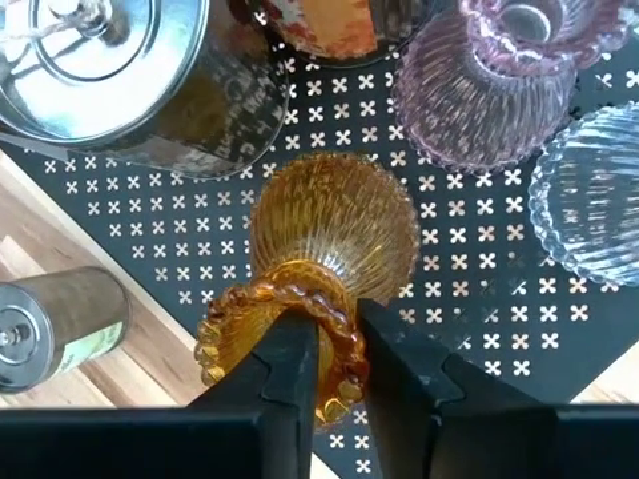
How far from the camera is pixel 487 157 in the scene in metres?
0.163

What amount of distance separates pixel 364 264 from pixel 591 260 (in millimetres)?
95

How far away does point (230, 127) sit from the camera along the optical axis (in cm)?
14.7

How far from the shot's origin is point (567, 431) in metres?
0.036

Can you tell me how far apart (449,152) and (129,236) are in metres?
0.147

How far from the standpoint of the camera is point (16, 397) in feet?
1.228

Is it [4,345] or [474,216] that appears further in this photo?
[4,345]

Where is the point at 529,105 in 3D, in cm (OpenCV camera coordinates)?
(6.8, -4.4, 14.4)

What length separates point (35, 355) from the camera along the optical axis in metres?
0.270

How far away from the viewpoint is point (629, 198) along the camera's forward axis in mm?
144

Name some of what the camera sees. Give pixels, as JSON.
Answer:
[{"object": "amber glass holder", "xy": [333, 226]}]

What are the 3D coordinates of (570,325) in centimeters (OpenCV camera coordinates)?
(9.9, 3.4, 17.4)

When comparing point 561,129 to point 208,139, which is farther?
point 561,129

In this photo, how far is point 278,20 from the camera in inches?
5.68

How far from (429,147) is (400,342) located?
10.4cm

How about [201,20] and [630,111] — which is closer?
[201,20]

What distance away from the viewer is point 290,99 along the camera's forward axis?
0.615ft

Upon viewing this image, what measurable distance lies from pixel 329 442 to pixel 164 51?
0.550 feet
